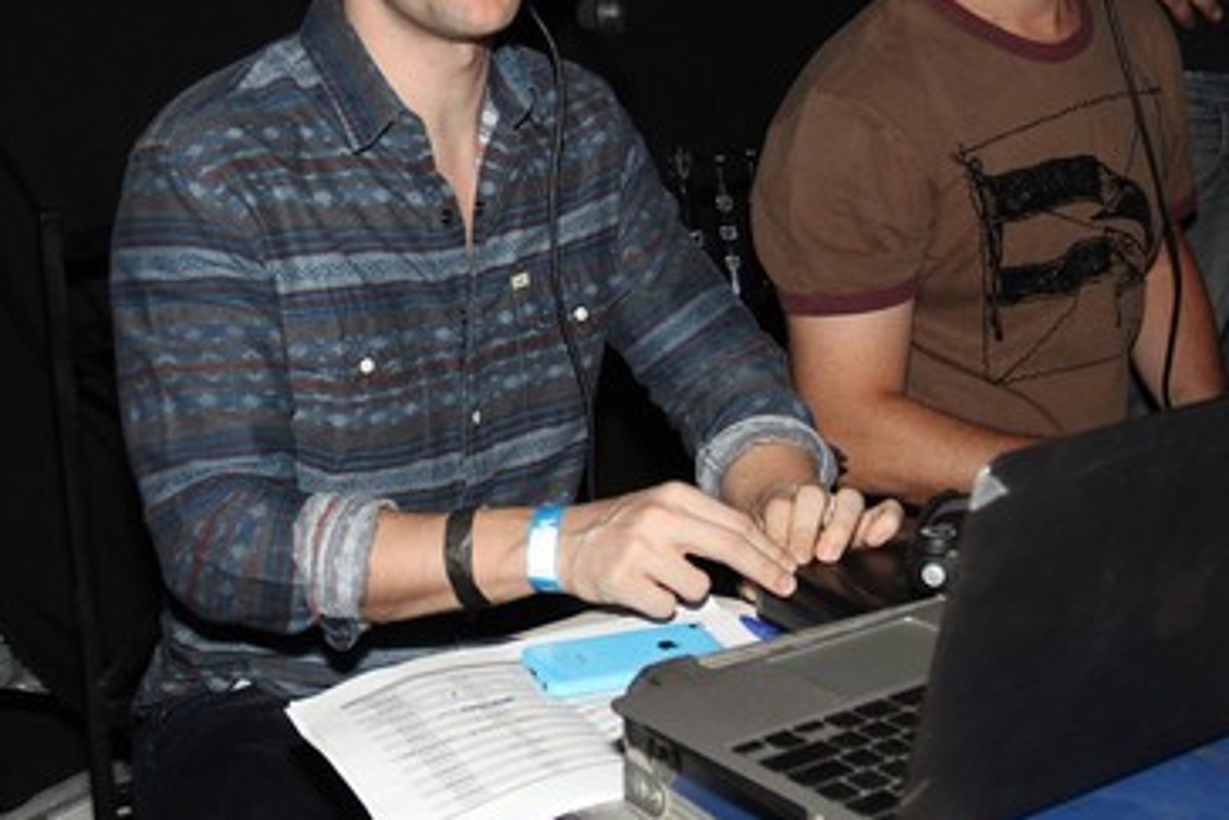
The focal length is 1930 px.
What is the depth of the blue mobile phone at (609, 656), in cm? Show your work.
Opposite edges: (531, 677), (722, 645)
True size across the view ≈ 11.7 cm
Size in pixels = √((722 − 531)² + (677 − 645)²) = 194 px
Depth = focal length × true size / size in pixels = 1930 × 11.7 / 194 = 116.4 cm
